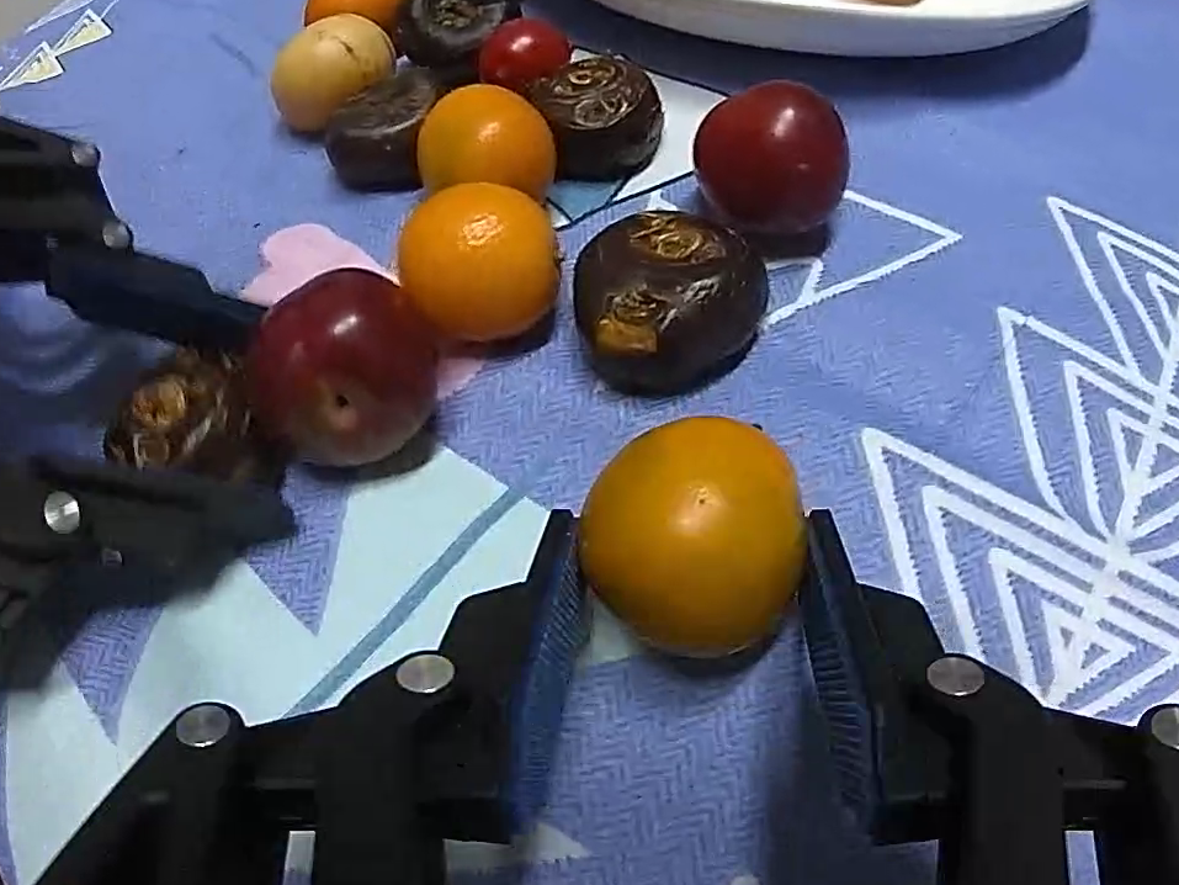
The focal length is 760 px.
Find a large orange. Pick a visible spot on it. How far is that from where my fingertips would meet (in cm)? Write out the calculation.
Where the fingertips would meet: at (700, 549), depth ≈ 12.9 cm
Large orange: at (691, 526), depth ≈ 10.1 cm
Forward = object depth − fingertip depth = 10.1 − 12.9 = -2.8 cm
Right of the fingertips ≈ -0.1 cm
Down from the fingertips ≈ -1.1 cm
Total distance = √(forward² + right² + down²) = √((-2.8)² + (-0.1)² + (-1.1)²) = 3.0 cm
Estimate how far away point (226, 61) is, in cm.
26.7
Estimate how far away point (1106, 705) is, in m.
0.113
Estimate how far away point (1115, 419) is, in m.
0.154
